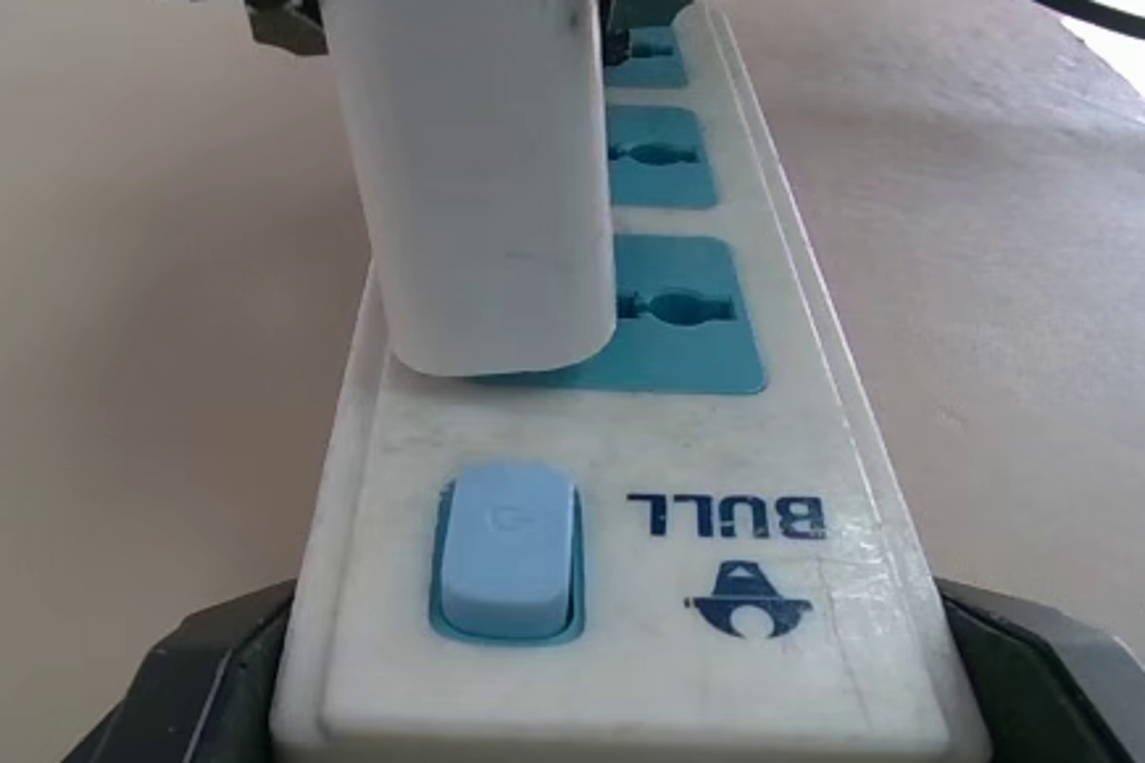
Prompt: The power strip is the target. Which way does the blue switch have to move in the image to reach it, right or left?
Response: right

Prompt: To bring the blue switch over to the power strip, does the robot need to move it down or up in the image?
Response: down

